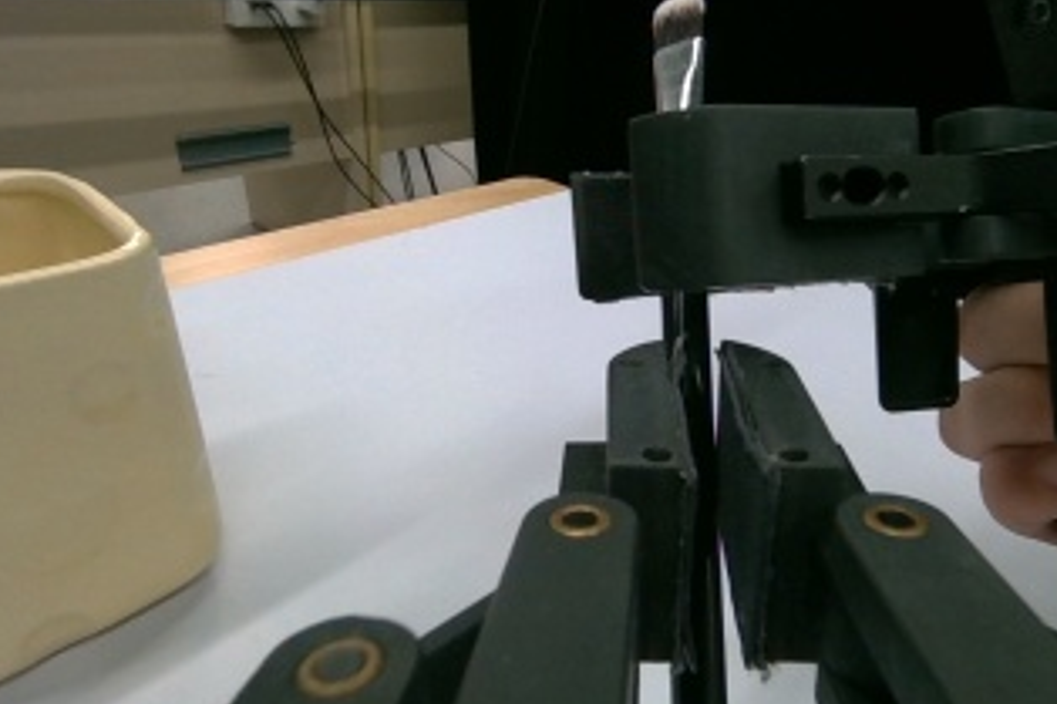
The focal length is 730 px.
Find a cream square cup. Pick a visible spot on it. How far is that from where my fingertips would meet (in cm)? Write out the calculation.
Where the fingertips would meet: pixel (682, 412), depth: about 11.4 cm
Cream square cup: pixel (62, 503), depth: about 17.5 cm
Forward = object depth - fingertip depth = 17.5 - 11.4 = 6.1 cm
Right of the fingertips: about -14.5 cm
Down from the fingertips: about 2.6 cm
Total distance = sqrt(forward^2 + right^2 + down^2) = sqrt(6.1^2 + (-14.5)^2 + 2.6^2) = 15.9 cm
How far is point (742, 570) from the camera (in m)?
0.08
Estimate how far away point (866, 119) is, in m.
0.10
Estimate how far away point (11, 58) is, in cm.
106.8
